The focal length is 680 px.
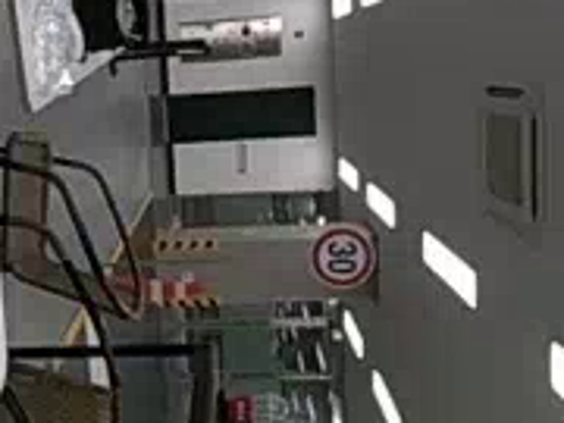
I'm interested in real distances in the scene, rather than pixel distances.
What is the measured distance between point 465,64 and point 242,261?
3.982m

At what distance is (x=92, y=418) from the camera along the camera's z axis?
61.18 inches

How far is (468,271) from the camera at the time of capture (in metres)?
5.259

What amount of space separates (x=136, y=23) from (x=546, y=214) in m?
3.011

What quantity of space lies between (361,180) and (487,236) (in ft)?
12.915

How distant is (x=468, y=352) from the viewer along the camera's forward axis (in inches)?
213.05

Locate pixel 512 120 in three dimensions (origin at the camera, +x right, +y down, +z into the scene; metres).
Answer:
(1.309, -0.546, 4.288)

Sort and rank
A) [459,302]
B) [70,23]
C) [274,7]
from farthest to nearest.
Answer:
[274,7]
[459,302]
[70,23]

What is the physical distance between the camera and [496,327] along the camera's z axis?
483.6cm

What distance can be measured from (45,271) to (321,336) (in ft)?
31.286

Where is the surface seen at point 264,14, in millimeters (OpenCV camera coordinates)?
(-255, -2852, 9765)

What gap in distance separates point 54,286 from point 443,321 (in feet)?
14.859

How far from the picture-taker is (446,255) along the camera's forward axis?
5696 millimetres

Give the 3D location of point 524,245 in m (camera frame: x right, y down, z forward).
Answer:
(1.353, 0.180, 4.307)

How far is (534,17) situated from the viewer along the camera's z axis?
394.9 cm

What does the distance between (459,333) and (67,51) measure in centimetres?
477.1

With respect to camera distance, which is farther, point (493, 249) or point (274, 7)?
point (274, 7)

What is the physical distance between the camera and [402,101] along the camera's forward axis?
6.696m

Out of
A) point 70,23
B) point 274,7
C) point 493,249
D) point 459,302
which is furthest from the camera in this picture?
point 274,7

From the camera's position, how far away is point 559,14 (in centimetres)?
366.4

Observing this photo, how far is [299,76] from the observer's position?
32.857 ft

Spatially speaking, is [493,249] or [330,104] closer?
[493,249]
